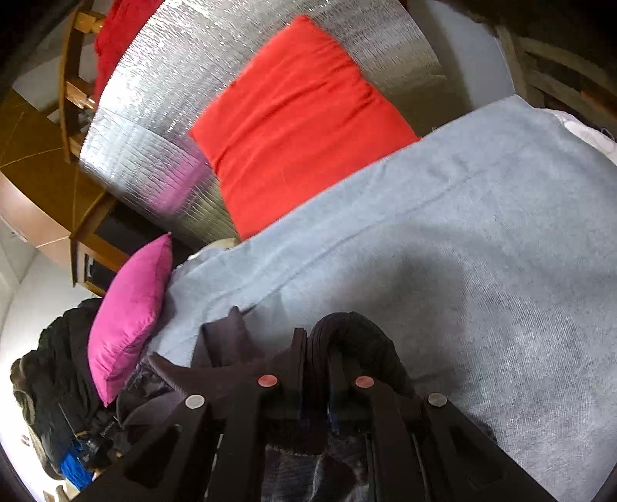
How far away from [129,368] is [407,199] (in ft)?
2.19

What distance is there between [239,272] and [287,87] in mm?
334

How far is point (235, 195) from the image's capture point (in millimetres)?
440

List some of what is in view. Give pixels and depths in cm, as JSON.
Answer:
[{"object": "jacket", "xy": [359, 336], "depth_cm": 11.9}, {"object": "blanket", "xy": [463, 251], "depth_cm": 16.1}]

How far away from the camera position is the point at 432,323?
0.504 feet

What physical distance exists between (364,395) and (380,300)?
12.9cm

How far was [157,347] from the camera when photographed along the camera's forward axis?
402mm

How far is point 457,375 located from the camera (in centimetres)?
12.3

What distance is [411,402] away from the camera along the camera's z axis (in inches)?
2.78

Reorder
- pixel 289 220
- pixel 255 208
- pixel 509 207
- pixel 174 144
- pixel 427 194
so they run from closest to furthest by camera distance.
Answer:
pixel 509 207
pixel 427 194
pixel 289 220
pixel 255 208
pixel 174 144

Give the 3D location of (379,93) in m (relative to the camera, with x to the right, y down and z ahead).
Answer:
(0.111, -0.290, 0.296)

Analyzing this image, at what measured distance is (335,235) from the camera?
0.878 feet

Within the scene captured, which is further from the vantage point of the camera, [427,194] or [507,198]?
[427,194]

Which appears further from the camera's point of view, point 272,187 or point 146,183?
point 146,183

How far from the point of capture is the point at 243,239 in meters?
0.45

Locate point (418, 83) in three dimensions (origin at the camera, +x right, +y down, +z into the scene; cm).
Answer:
(23.7, -41.3, 36.1)

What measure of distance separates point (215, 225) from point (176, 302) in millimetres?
442

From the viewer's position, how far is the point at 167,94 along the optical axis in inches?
14.67
